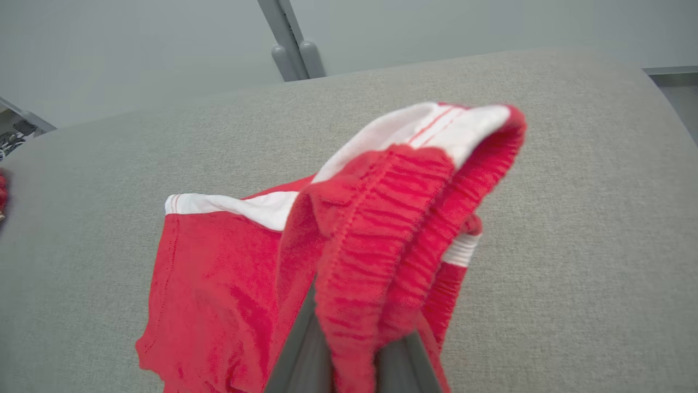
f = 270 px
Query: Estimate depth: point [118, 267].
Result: Approximately 0.266 m.
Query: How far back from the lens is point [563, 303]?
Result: Around 0.183 m.
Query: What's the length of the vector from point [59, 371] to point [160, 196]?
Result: About 0.189 m, straight-line.
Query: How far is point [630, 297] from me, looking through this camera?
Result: Estimated at 0.178 m.
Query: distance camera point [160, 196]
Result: 0.297 m from the camera.
